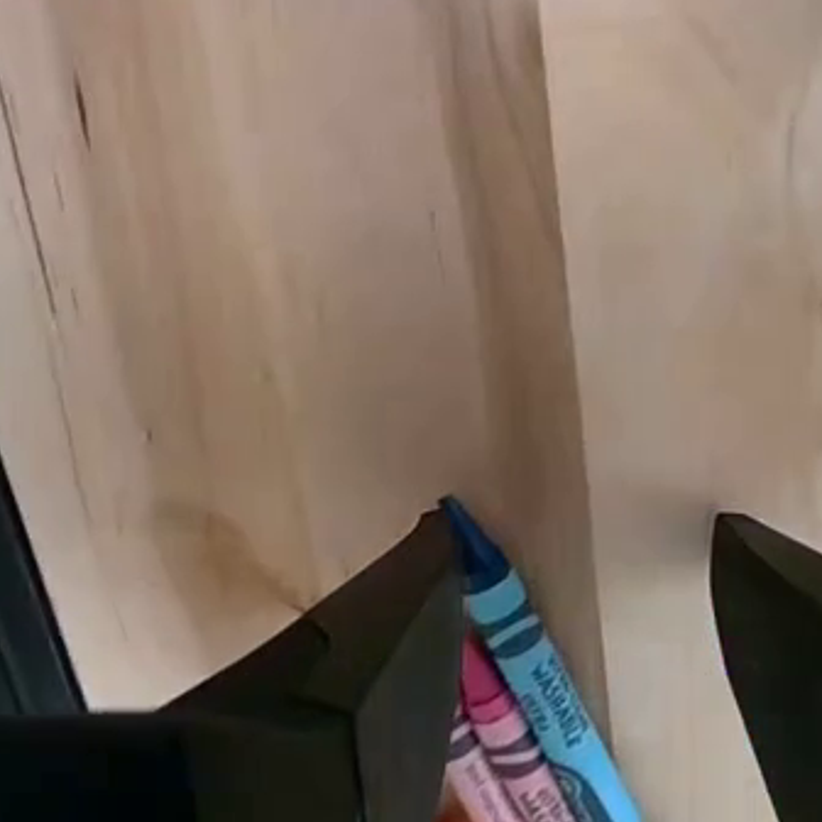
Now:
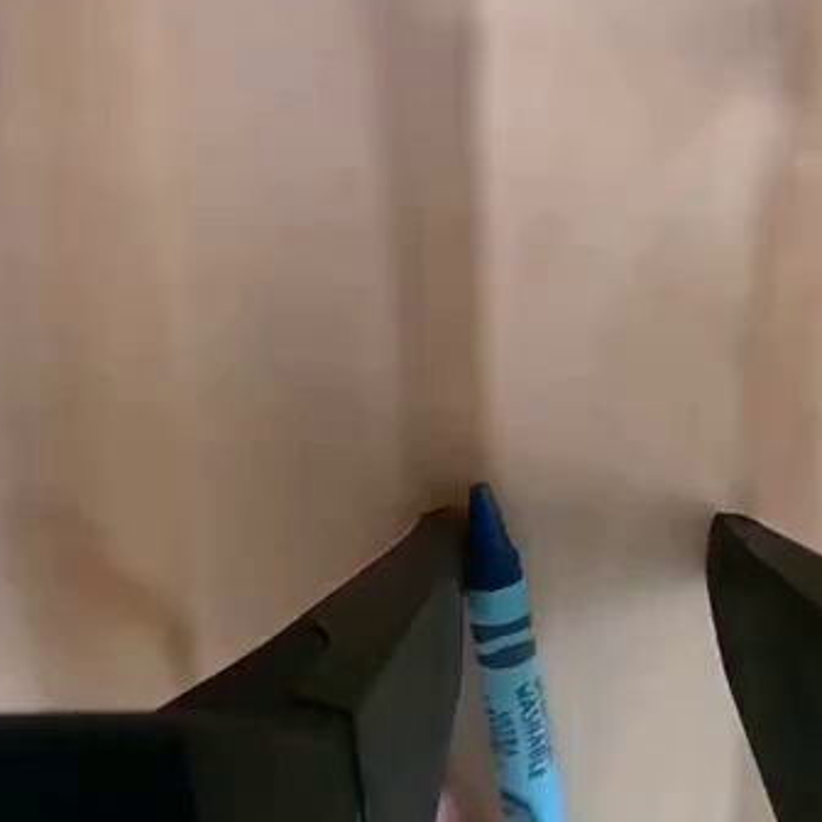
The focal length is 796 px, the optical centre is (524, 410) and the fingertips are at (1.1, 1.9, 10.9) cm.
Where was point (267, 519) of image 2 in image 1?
[375, 512]
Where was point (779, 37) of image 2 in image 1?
out of view
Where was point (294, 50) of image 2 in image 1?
[362, 59]
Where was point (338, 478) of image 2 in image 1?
[436, 474]
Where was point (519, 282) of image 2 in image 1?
[597, 282]
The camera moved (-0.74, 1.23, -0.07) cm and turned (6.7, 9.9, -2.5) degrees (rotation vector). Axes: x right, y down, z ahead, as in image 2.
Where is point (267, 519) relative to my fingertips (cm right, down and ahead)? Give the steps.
Match in image 1: (375, 512)
Lens distortion: small
Without the rotation = (375, 512) rotated by (-6.7, -9.9, 2.5) degrees = (214, 606)
Shift in y = 606 - 519 = 87 px
Pixels from centre = 606 - 410 = 196 px
Depth = (focal length * move down - pixels from centre * move ahead) / shift = (796 * 1.23 - 196 * (-0.07)) / 87 = (979.08 - (-13.72)) / 87 = 992.8 / 87 = 11.4 cm
Right of the camera = (x - centre x) * depth / focal length = (267 - 524) * 11.4 / 796 = -3.7 cm
Down from the camera = (y - centre y) * depth / focal length = (519 - 410) * 11.4 / 796 = 1.6 cm
From the fingertips = (right, down, depth) - fingertips = (-3.7, 1.6, 11.4) - (1.1, 1.9, 10.9) = (-4.8, -0.3, 0.5) cm
Between the fingers? maybe
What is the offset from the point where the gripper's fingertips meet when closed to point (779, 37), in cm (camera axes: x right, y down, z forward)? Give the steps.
Match in image 1: out of view, so can't triangulate
Depth: about 9.8 cm
Right of the camera = (x - centre x) * depth / focal length = (779 - 524) * 9.8 / 796 = 3.1 cm
Down from the camera = (y - centre y) * depth / focal length = (37 - 410) * 9.8 / 796 = -4.6 cm
From the fingertips = (right, down, depth) - fingertips = (3.1, -4.6, 9.8) - (1.1, 1.9, 10.9) = (2.0, -6.5, -1.1) cm
Between the fingers? no
